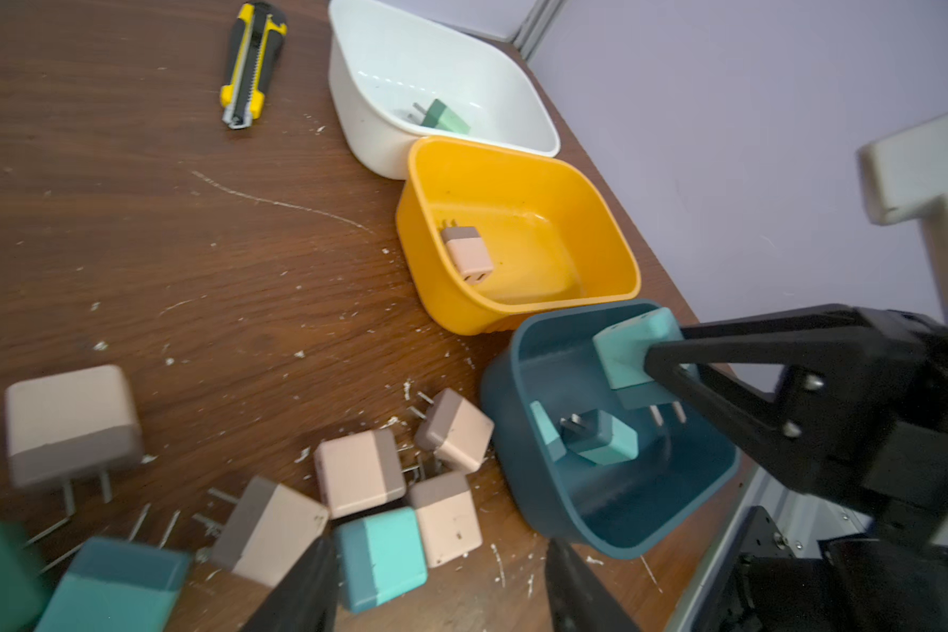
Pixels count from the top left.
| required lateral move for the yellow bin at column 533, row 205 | right |
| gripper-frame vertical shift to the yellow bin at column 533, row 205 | up by 27 mm |
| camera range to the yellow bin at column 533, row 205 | 428 mm |
